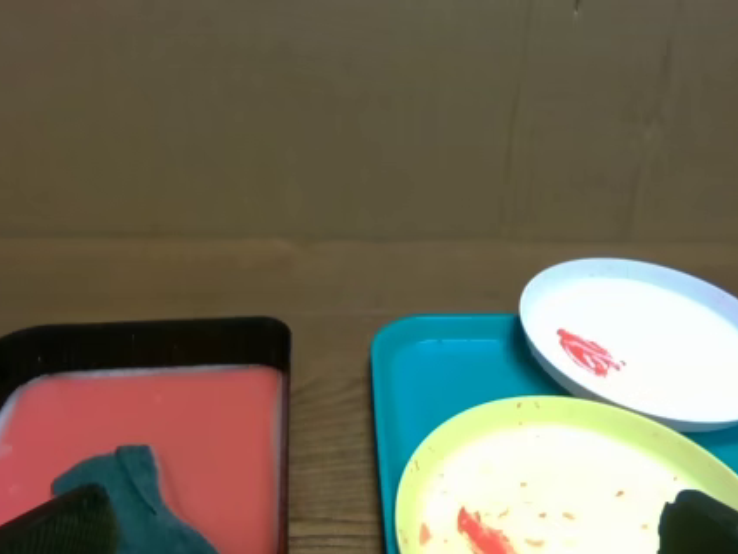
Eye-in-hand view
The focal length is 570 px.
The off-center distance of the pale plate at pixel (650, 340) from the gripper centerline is 19.9 cm to the right.
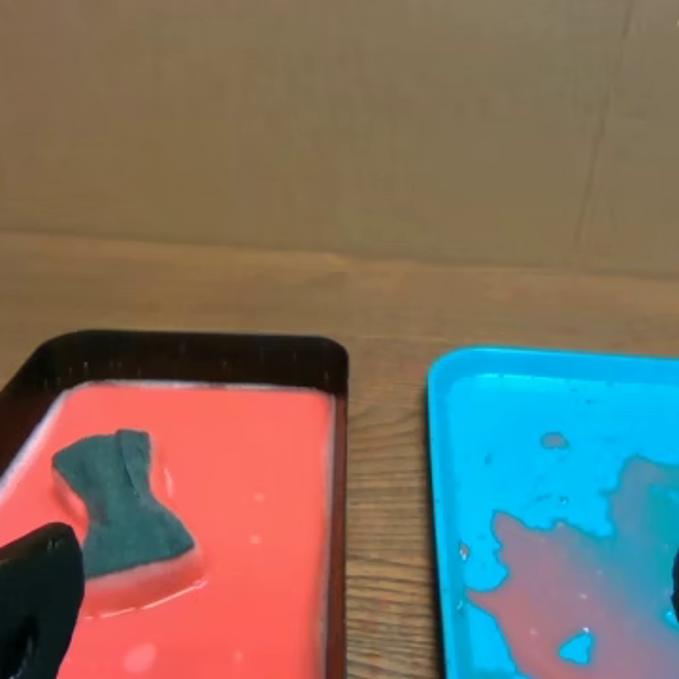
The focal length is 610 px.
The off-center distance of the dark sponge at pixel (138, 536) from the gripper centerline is 10.5 cm to the left.
